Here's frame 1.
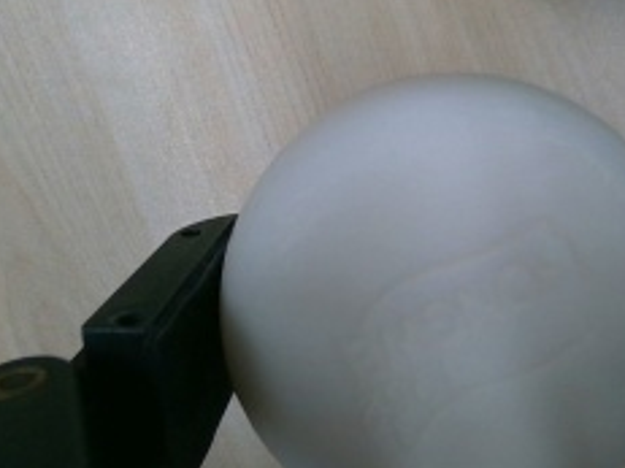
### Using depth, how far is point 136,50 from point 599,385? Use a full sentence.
A straight line from point 136,50 to point 599,385 would be 13 cm long.

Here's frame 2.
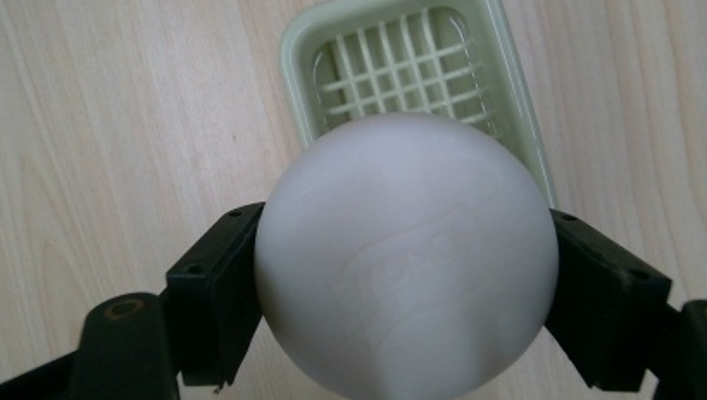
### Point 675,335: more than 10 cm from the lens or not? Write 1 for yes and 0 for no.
0

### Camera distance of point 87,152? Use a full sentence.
From the lens, point 87,152 is about 18 cm away.

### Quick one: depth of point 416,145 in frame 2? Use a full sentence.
Point 416,145 in frame 2 lies at roughly 7 cm from the camera.

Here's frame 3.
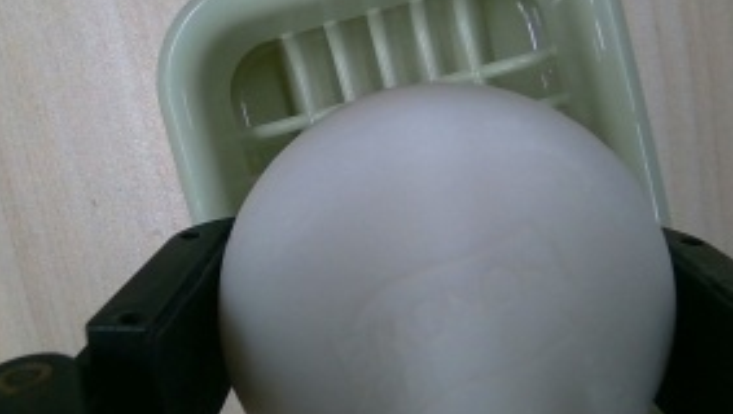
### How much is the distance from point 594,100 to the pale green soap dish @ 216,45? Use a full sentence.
A string stretched from point 594,100 to the pale green soap dish @ 216,45 would measure 7 cm.

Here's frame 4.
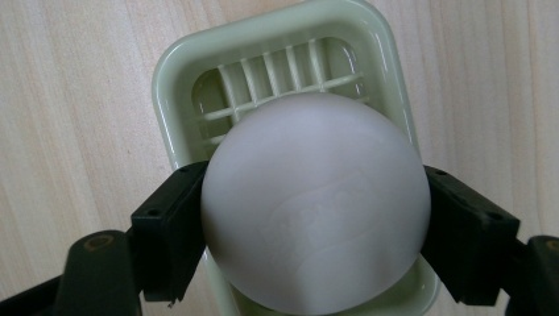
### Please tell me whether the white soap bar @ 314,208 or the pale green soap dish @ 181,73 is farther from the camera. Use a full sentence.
Between the white soap bar @ 314,208 and the pale green soap dish @ 181,73, the greater distance from the camera belongs to the pale green soap dish.

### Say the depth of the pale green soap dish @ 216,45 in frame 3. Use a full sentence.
The range from the camera to the pale green soap dish @ 216,45 in frame 3 is 10 cm.

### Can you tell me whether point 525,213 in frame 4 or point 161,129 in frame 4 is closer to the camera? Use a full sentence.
In the comparison between point 525,213 in frame 4 and point 161,129 in frame 4, the closer to the camera is point 161,129 in frame 4.

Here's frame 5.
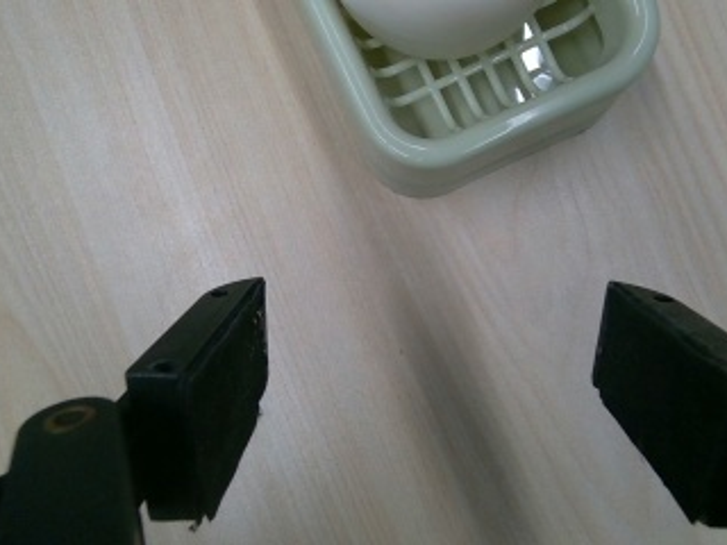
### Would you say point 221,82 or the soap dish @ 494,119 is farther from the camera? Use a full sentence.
Between the soap dish @ 494,119 and point 221,82, the one that lies farther from the camera is point 221,82.

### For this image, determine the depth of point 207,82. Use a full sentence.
The depth of point 207,82 is 17 cm.

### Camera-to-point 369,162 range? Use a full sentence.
Relative to the camera, point 369,162 sits at a depth of 16 cm.

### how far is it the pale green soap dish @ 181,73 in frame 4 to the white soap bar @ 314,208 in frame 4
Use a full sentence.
The 3D distance between the pale green soap dish @ 181,73 in frame 4 and the white soap bar @ 314,208 in frame 4 comes to 7 cm.

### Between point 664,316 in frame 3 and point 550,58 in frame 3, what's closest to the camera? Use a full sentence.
Point 664,316 in frame 3 and point 550,58 in frame 3 differ in depth, and the closer of them is point 664,316 in frame 3.

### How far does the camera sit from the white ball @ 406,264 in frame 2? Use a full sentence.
The white ball @ 406,264 in frame 2 is at a depth of 7 cm.

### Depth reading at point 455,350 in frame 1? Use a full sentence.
The camera sees point 455,350 in frame 1 at a depth of 7 cm.

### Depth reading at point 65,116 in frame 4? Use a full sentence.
Point 65,116 in frame 4 appears at a camera distance of 13 cm.

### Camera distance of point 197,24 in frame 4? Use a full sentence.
Point 197,24 in frame 4 sits 13 cm from the camera.

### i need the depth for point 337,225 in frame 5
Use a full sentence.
Along the camera's viewing axis, point 337,225 in frame 5 is 16 cm out.

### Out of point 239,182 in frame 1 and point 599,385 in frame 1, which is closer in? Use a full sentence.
Comparing point 239,182 in frame 1 and point 599,385 in frame 1, the smaller distance from the camera belongs to point 599,385 in frame 1.

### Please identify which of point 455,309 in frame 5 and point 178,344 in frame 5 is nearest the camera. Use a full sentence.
Point 455,309 in frame 5 and point 178,344 in frame 5 differ in depth, and the closer of them is point 178,344 in frame 5.

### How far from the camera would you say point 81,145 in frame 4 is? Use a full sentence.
Point 81,145 in frame 4 sits 14 cm from the camera.

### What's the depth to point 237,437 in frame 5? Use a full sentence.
Along the camera's viewing axis, point 237,437 in frame 5 is 8 cm out.

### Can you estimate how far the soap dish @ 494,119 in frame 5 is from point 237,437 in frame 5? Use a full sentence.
Measured in 3D, the distance from point 237,437 in frame 5 to the soap dish @ 494,119 in frame 5 is 10 cm.

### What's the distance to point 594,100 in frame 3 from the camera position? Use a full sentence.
The camera is separated from point 594,100 in frame 3 by 10 cm.

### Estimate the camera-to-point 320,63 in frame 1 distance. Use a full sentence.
Point 320,63 in frame 1 has a depth from the camera of 15 cm.

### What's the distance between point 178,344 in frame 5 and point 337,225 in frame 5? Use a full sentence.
Measured in 3D, the distance from point 178,344 in frame 5 to point 337,225 in frame 5 is 10 cm.

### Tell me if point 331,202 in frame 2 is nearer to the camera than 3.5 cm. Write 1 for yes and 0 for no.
0

